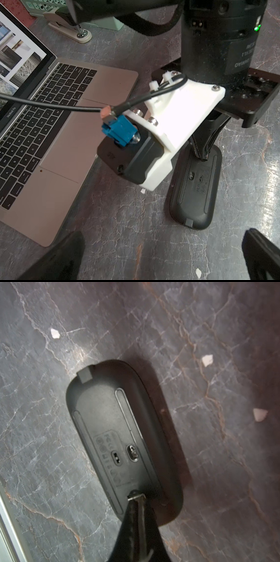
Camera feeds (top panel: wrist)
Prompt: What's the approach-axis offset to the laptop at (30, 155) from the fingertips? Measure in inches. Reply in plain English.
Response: Only counting the approach direction, the laptop at (30, 155) is forward of the fingertip plane by 7.2 in.

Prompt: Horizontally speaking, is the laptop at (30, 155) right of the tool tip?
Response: No.

